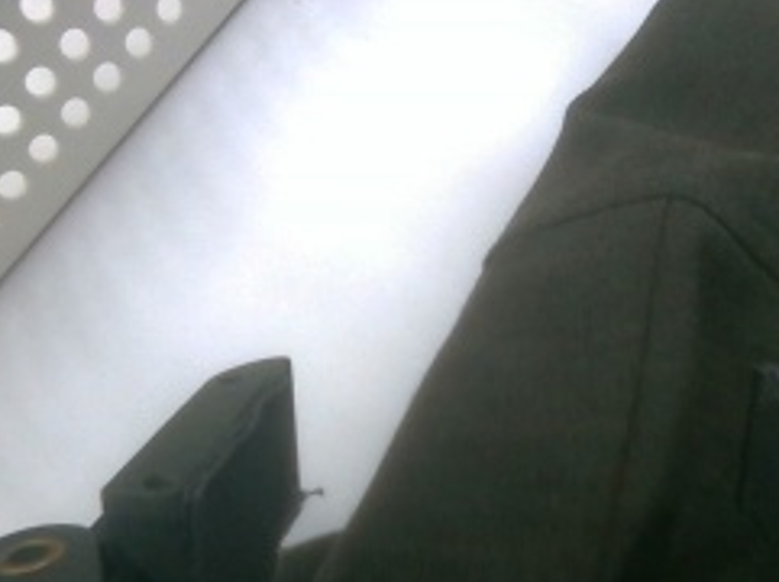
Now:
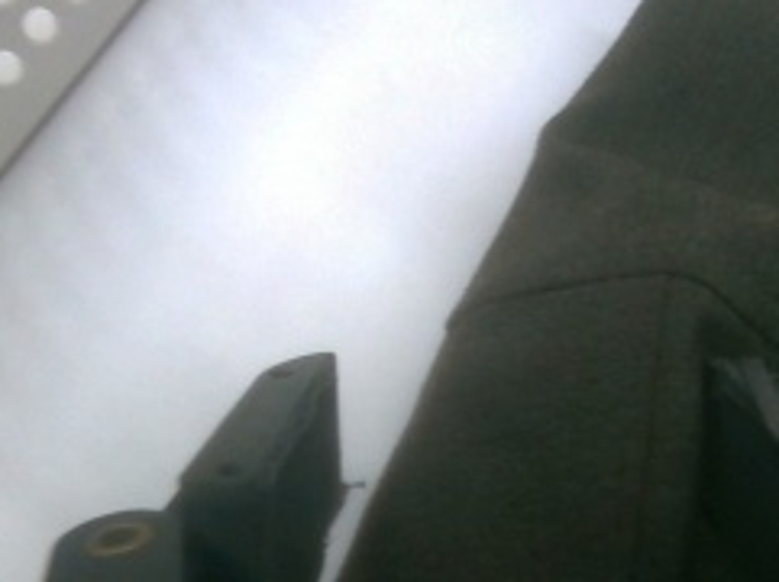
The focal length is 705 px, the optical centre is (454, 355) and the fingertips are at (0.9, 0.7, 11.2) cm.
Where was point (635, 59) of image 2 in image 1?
[649, 48]
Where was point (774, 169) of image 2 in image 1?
[774, 143]
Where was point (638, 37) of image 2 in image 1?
[651, 30]
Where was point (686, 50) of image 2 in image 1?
[694, 41]
